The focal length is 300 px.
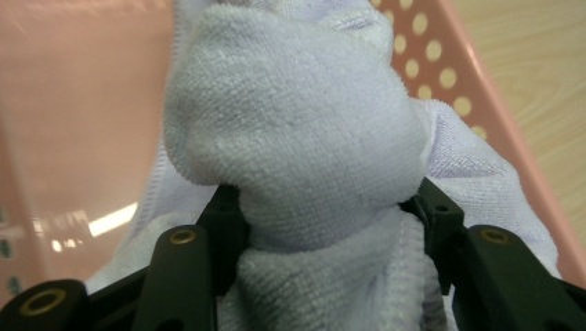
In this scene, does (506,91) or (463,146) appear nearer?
(463,146)

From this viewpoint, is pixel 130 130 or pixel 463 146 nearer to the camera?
pixel 463 146

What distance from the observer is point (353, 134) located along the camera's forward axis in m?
0.07

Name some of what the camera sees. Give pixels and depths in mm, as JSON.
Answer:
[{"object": "white towel", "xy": [297, 159], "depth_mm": 71}]

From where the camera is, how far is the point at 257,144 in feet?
0.24

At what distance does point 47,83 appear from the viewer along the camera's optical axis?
15.8cm

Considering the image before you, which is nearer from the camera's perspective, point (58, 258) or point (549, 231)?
point (549, 231)

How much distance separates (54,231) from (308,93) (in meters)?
0.15

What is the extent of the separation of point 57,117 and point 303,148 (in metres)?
0.15

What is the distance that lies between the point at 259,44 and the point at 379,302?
2.63 inches

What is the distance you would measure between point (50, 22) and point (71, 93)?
1.72 inches

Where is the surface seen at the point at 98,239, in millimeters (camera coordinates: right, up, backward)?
(-97, -37, -149)

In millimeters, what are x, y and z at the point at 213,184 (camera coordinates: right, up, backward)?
(-22, -5, -84)

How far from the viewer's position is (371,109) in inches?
2.93

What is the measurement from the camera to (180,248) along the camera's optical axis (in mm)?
66

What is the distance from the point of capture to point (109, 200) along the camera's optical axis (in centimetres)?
15.4

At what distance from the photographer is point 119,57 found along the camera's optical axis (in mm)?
171

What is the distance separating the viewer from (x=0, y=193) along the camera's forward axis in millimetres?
130
